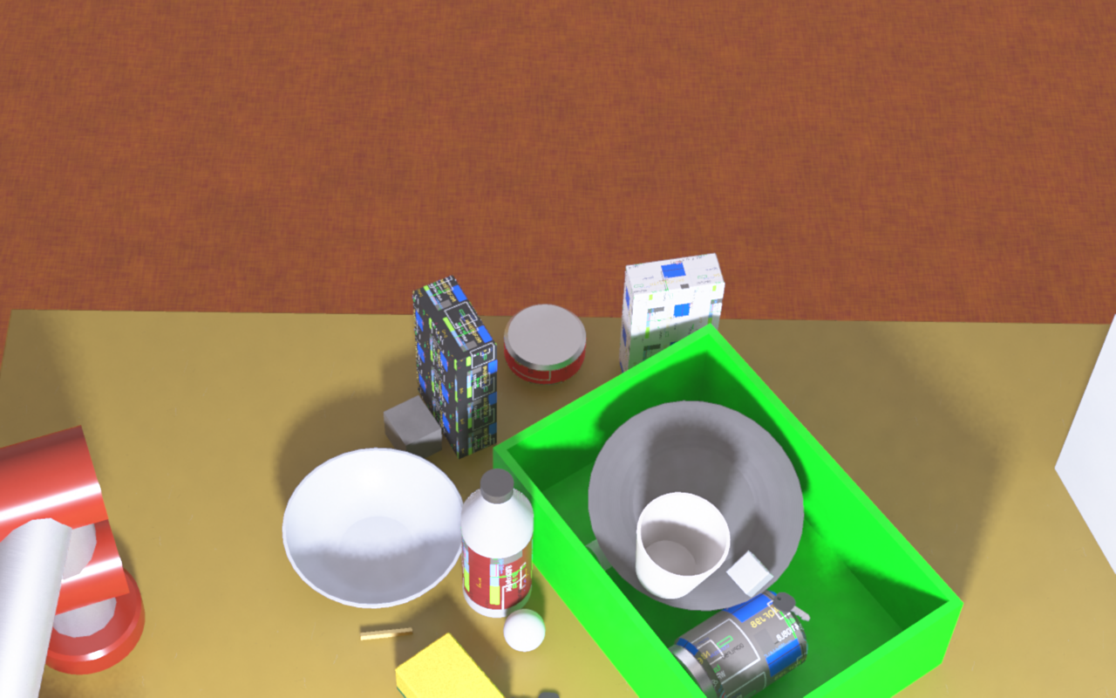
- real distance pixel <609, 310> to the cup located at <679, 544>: 1.3 m
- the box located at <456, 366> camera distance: 2.1 m
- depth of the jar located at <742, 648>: 2.0 m
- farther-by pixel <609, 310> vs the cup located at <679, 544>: 1.2 m
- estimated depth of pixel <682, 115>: 3.5 m
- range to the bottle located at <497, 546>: 2.0 m
